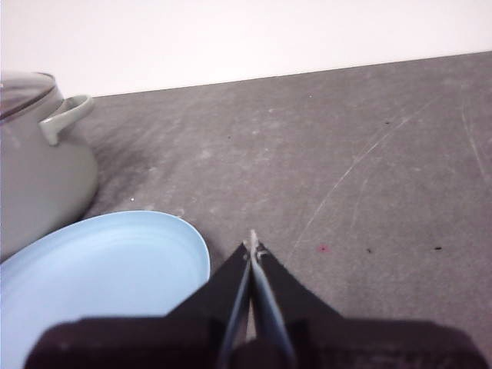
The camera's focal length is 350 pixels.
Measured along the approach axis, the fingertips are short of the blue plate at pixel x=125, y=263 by 150 mm.
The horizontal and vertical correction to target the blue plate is 113 mm left and 107 mm down.
